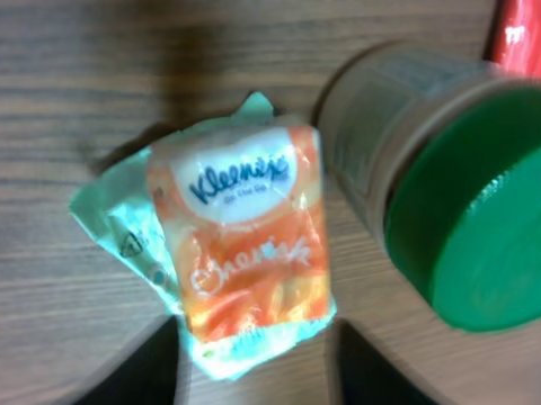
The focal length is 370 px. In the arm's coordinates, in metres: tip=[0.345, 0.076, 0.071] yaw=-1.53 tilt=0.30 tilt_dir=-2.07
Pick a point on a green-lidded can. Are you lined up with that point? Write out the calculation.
Green-lidded can: pixel (488, 206)
Spot straight below the gripper: (245, 283)
Gap right in the picture ≈ 0.047 m
Gap up in the picture ≈ 0.039 m
Picture right, in the arm's axes = (cos(yaw), sin(yaw)) = (cos(-1.53), sin(-1.53)) = (0.041, -0.999)
Picture up, in the arm's axes = (-sin(yaw), cos(yaw)) = (0.999, 0.041)
Move = gap right × picture right + gap up × picture up = 0.047 × (0.041, -0.999) + 0.039 × (0.999, 0.041) = (0.041, -0.045) m
Target = tip + move = (0.345, 0.076) + (0.041, -0.045) = (0.386, 0.031) m
Distance to move = √(0.041² + (-0.045)²) = 0.061 m
Lined up (within 0.02 m)? 0.061 ≥ 0.02, so no
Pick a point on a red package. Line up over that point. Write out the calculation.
Red package: pixel (539, 21)
Spot straight below the gripper: (245, 283)
Gap right in the picture ≈ 0.124 m
Gap up in the picture ≈ 0.063 m
Picture right, in the arm's axes = (cos(yaw), sin(yaw)) = (cos(-1.53), sin(-1.53)) = (0.041, -0.999)
Picture up, in the arm's axes = (-sin(yaw), cos(yaw)) = (0.999, 0.041)
Move = gap right × picture right + gap up × picture up = 0.124 × (0.041, -0.999) + 0.063 × (0.999, 0.041) = (0.068, -0.121) m
Target = tip + move = (0.345, 0.076) + (0.068, -0.121) = (0.413, -0.045) m
Distance to move = √(0.068² + (-0.121)²) = 0.139 m
Lined up before moving (within 0.02 m)? 0.139 ≥ 0.02, so no
